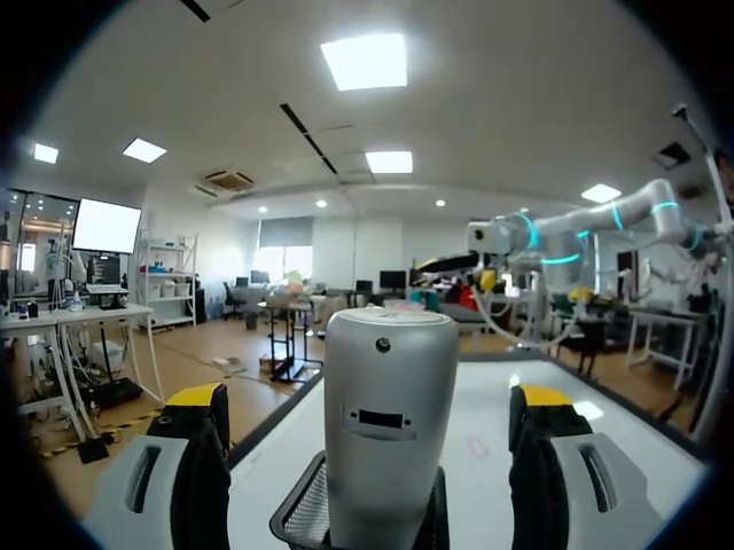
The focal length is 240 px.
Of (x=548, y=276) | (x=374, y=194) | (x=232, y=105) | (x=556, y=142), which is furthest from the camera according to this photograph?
(x=374, y=194)

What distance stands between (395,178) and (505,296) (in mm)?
3199

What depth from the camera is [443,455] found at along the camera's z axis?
0.24 metres

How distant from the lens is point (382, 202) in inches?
177.21

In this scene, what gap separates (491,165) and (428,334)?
3.62m

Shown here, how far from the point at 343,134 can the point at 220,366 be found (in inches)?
116.36

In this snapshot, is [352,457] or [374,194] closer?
[352,457]

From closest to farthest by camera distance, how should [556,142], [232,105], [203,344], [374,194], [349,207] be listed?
[232,105] < [556,142] < [203,344] < [374,194] < [349,207]

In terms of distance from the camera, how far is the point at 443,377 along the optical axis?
0.246 ft

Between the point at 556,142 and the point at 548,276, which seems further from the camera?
the point at 556,142

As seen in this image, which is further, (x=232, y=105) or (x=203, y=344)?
(x=203, y=344)

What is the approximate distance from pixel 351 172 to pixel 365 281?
2.29 m

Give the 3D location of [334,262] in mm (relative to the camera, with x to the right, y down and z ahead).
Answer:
(-809, -432, 5077)

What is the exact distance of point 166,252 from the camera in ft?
10.87

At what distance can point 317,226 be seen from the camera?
5.10 meters

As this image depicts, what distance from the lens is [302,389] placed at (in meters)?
0.42

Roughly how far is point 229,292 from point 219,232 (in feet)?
4.54

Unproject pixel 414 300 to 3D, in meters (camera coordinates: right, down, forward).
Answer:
(0.329, 0.137, 1.891)

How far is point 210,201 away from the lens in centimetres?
406.6

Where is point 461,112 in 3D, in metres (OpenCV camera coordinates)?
(0.883, -1.699, 1.861)

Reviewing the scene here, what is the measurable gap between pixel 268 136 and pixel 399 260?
11.349 ft

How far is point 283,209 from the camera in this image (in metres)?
4.72

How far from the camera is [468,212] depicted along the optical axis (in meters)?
4.72
